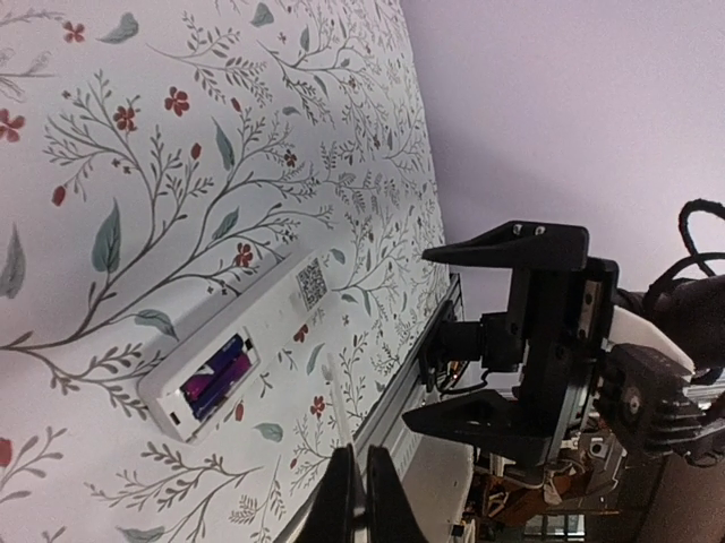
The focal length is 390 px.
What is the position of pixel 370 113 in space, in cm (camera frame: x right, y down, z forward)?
(1.3, -17.2, 41.5)

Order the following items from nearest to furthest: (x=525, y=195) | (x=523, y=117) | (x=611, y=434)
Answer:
1. (x=523, y=117)
2. (x=525, y=195)
3. (x=611, y=434)

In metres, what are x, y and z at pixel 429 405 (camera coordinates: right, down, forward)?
(0.040, 0.080, 0.209)

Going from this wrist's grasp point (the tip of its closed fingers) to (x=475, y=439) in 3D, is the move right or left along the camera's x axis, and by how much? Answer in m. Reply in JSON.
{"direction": "right", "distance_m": 0.060}

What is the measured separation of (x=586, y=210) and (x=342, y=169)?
0.523 metres

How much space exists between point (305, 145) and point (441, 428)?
0.221m

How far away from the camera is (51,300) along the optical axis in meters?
0.115

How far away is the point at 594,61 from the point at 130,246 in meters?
0.746

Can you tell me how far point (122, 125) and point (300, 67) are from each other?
181 millimetres

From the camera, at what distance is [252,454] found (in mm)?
208

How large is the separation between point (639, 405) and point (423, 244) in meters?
0.454

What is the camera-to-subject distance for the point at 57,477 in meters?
0.103

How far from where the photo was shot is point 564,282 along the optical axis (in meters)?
0.192

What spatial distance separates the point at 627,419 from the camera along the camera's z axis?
120mm

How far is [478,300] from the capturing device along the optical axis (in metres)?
0.787

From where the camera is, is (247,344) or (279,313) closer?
(247,344)

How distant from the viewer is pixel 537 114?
612 millimetres

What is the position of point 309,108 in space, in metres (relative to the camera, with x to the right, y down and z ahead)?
(-0.040, -0.129, 0.296)

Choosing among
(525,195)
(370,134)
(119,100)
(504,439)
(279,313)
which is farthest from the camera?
(525,195)

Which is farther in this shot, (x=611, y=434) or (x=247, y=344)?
(x=611, y=434)

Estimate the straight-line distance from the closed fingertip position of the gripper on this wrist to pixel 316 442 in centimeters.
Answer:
19.8

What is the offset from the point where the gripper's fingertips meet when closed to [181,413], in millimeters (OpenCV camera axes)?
(-77, 12, 55)

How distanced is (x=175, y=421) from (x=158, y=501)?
0.048m

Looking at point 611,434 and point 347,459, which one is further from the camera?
point 611,434

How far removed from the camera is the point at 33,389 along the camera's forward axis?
103mm

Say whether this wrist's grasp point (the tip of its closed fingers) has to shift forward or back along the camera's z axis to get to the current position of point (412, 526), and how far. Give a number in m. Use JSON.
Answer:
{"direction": "back", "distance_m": 0.033}

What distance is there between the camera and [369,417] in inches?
14.07
